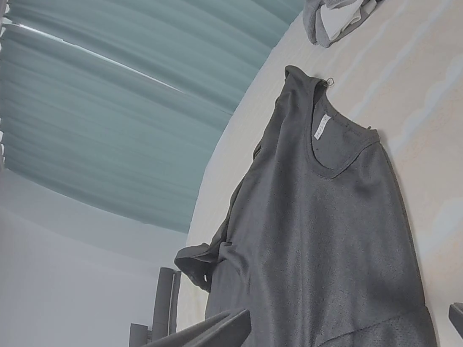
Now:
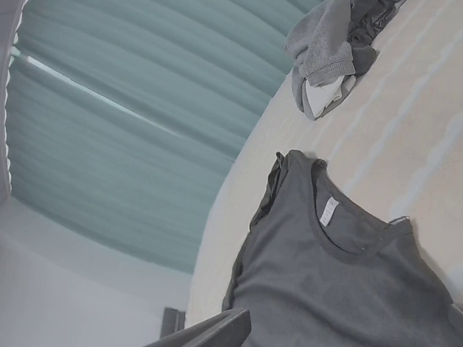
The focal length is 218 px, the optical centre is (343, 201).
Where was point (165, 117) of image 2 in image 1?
[162, 70]
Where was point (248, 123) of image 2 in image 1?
[248, 76]
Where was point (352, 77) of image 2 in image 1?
[373, 1]
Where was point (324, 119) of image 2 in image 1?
[340, 42]
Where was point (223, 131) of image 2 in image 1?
[222, 84]
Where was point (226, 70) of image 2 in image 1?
[227, 20]
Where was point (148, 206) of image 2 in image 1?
[144, 164]
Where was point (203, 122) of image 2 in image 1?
[201, 75]
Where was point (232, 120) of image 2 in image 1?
[233, 72]
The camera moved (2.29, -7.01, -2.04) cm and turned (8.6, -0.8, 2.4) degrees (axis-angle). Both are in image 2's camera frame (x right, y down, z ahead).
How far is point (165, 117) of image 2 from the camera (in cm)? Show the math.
Match in image 1: (162, 70)
Lens distortion: too large to triangulate
Depth by eye ≈ 123.8 cm
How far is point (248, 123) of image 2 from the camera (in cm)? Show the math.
Match in image 1: (248, 76)
Lens distortion: too large to triangulate
Depth by eye ≈ 149.3 cm
